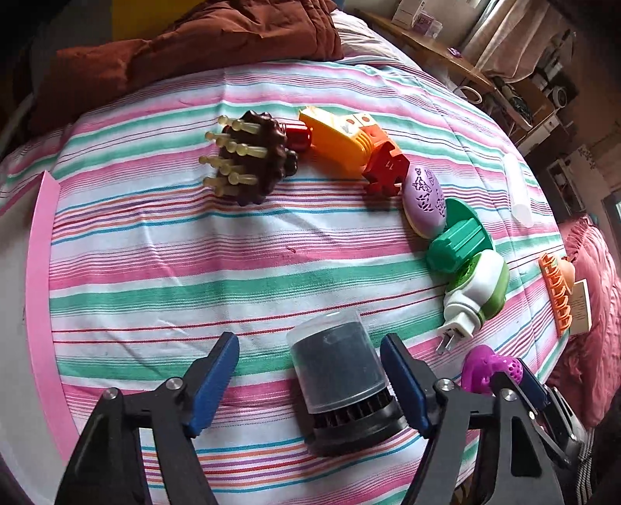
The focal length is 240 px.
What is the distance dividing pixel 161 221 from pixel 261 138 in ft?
0.291

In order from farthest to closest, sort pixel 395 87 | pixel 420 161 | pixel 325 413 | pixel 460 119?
pixel 460 119 > pixel 395 87 > pixel 420 161 > pixel 325 413

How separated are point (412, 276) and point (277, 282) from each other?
0.338ft

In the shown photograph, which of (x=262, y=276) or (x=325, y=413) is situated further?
(x=262, y=276)

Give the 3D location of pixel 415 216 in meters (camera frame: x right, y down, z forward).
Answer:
(0.085, -0.044, 0.172)

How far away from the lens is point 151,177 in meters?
0.150

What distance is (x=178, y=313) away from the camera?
12.8 cm

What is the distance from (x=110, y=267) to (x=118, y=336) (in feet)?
0.158

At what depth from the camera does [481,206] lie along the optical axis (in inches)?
8.89

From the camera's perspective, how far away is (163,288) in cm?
13.0

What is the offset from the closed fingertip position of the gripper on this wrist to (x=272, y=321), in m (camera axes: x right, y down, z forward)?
(-0.021, -0.005, 0.009)

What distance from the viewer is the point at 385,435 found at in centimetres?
8.1

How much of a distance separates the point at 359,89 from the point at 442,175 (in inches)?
6.25

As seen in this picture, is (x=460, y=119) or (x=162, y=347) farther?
(x=460, y=119)

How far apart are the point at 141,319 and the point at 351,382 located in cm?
12.6

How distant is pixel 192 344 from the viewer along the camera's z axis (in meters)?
0.124

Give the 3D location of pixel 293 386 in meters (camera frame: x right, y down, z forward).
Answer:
(-0.009, 0.068, 0.129)

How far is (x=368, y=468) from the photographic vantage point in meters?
0.117

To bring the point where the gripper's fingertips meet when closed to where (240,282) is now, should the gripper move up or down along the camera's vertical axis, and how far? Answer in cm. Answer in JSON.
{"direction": "up", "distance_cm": 2.8}

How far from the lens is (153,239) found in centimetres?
13.7

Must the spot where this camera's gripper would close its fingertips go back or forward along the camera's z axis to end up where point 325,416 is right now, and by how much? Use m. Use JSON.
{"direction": "back", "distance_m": 0.035}

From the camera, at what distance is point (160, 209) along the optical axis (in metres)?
0.144

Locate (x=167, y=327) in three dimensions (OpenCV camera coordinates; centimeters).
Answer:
(-8.5, 3.4, 12.3)

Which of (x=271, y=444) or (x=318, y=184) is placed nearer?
(x=271, y=444)

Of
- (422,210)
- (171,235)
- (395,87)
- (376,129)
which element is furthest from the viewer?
(395,87)

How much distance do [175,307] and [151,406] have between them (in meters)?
0.079

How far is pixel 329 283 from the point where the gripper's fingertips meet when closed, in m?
0.039
